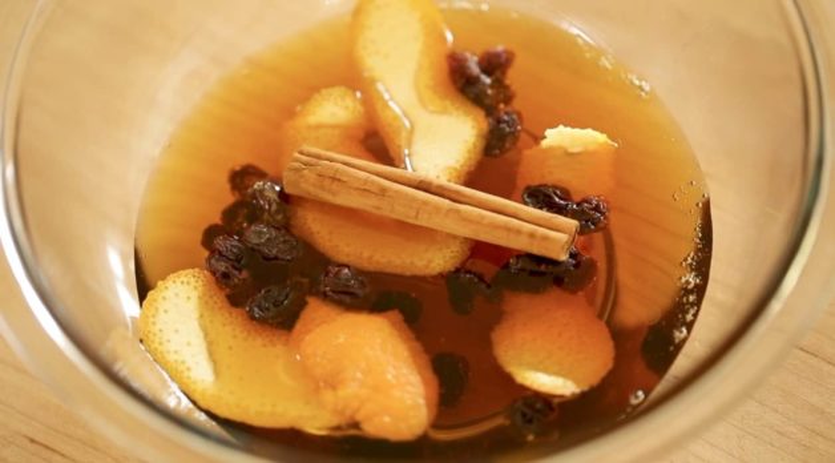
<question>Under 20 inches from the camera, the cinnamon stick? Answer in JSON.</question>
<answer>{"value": true}</answer>
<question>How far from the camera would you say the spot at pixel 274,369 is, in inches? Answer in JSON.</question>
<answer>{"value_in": 12.9}</answer>
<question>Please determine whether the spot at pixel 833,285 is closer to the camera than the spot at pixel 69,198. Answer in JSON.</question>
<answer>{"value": true}</answer>
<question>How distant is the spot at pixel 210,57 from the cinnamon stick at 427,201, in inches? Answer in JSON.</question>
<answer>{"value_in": 3.9}</answer>
